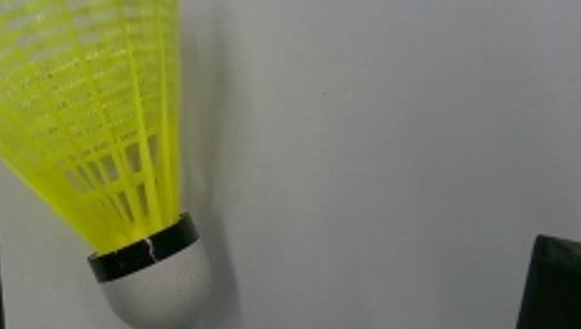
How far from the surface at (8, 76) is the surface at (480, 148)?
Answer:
approx. 0.123 metres
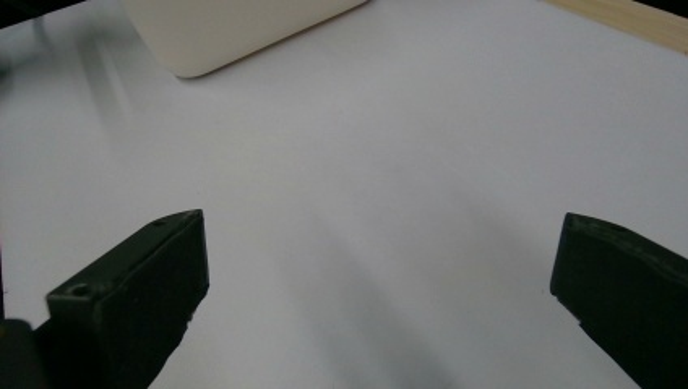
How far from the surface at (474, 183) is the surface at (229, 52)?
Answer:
approx. 0.249 metres
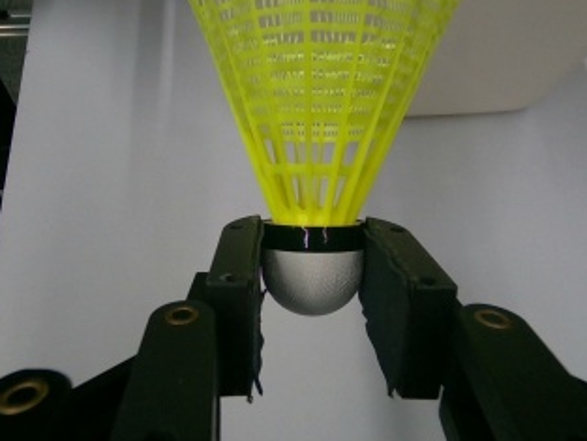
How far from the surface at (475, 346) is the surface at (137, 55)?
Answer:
approx. 0.339 metres
